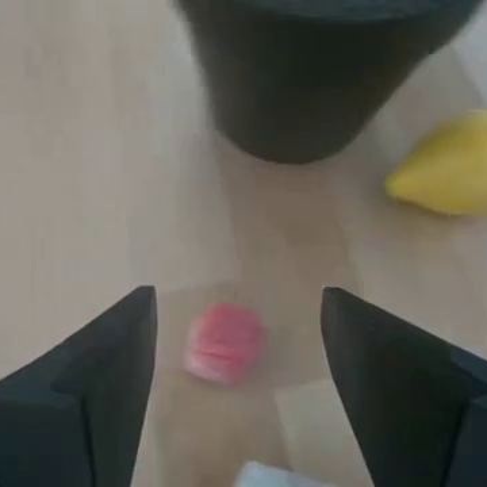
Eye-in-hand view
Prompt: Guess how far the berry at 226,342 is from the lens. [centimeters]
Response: 16.8 cm.

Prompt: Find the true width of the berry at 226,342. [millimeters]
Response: 30 mm.

